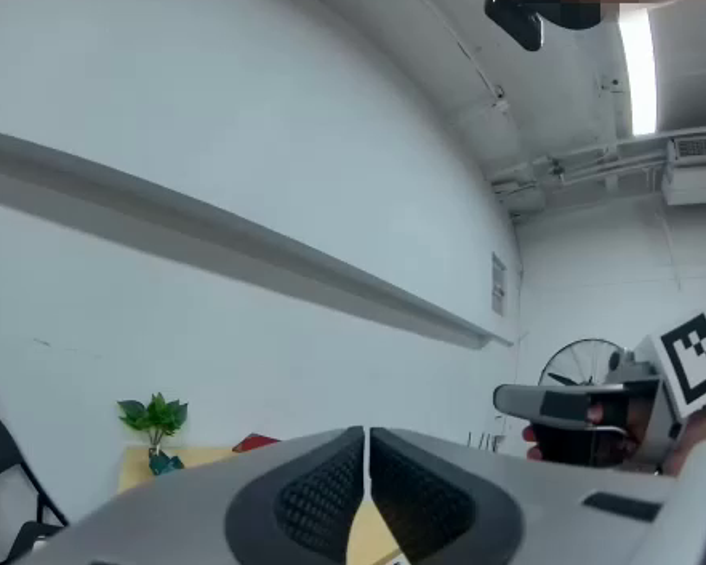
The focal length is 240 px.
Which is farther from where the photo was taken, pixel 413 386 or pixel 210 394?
pixel 413 386

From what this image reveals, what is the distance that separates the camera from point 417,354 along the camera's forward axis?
1.44 metres

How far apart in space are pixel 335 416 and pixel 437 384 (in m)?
0.89

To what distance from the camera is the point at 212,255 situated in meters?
0.78

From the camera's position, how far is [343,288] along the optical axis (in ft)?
3.72

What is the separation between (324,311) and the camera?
1050 mm

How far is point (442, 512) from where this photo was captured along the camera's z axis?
51mm

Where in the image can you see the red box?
(256, 445)

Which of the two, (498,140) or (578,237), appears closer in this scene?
(498,140)

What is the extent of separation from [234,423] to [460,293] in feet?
4.91

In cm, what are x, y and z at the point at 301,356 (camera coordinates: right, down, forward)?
(-21.2, 29.9, 94.8)

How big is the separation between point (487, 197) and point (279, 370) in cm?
253.8

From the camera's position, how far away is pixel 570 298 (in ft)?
7.12

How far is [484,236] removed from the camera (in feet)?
6.71

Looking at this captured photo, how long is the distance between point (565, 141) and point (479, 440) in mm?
3088

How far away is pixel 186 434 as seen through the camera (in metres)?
0.63

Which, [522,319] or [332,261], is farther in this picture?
[522,319]

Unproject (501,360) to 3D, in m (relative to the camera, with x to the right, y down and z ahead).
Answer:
(1.654, 0.849, 2.307)
